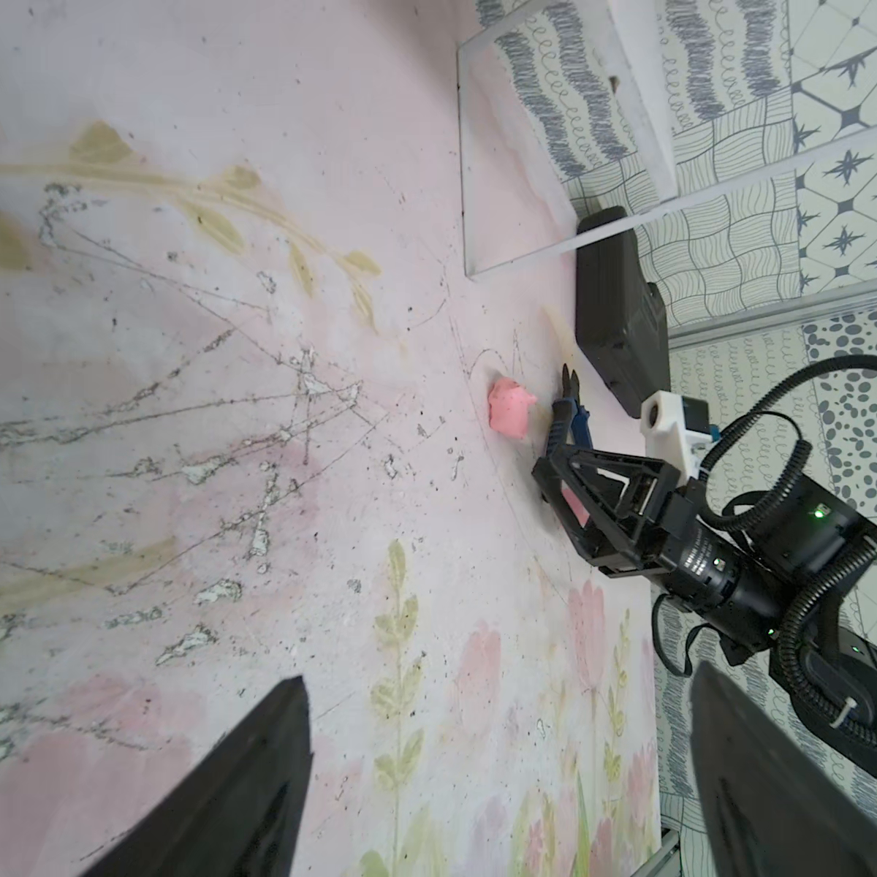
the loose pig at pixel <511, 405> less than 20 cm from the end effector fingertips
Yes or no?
No.
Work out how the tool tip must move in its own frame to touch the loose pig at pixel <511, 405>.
0.6 cm to the right, 7.2 cm down, 28.7 cm forward.
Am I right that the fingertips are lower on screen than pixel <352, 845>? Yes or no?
No.
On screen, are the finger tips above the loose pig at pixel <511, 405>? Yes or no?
No.
